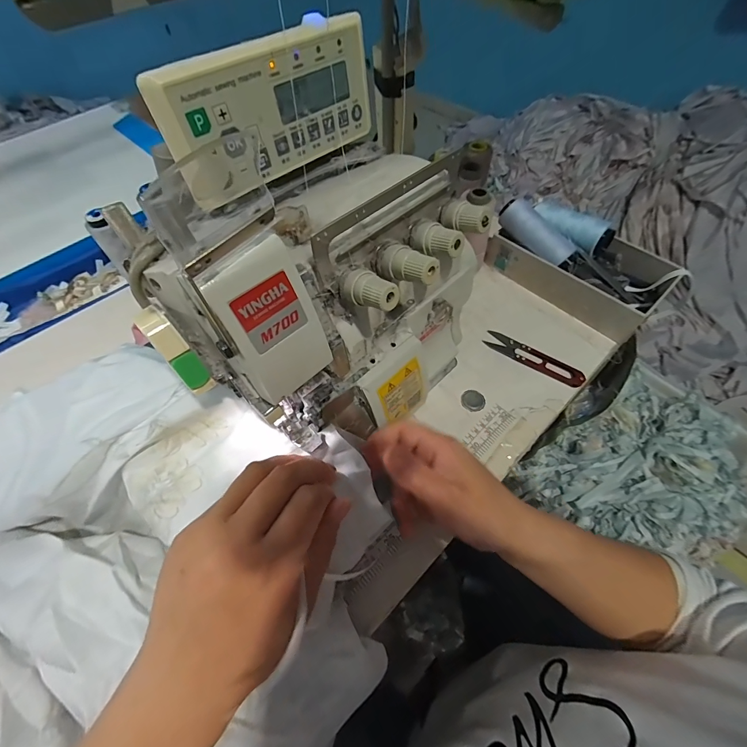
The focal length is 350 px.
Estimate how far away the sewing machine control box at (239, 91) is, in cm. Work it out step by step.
Edges: (162, 139), (366, 70)
Physical size ≈ 13.9 cm
Apparent size = √((366 − 162)² + (139 − 70)²) = 215 px
Depth = focal length × physical size ÷ apparent size = 350 × 13.9 ÷ 215 = 22.6 cm
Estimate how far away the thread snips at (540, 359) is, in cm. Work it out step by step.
Edges: (488, 333), (585, 379)
Physical size ≈ 12.9 cm
Apparent size = √((585 − 488)² + (379 − 333)²) = 107 px
Depth = focal length × physical size ÷ apparent size = 350 × 12.9 ÷ 107 = 42.2 cm
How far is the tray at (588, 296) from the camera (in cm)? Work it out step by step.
Edges: (498, 234), (645, 322)
Physical size ≈ 22.9 cm
Apparent size = √((645 − 498)² + (322 − 234)²) = 171 px
Depth = focal length × physical size ÷ apparent size = 350 × 22.9 ÷ 171 = 46.9 cm
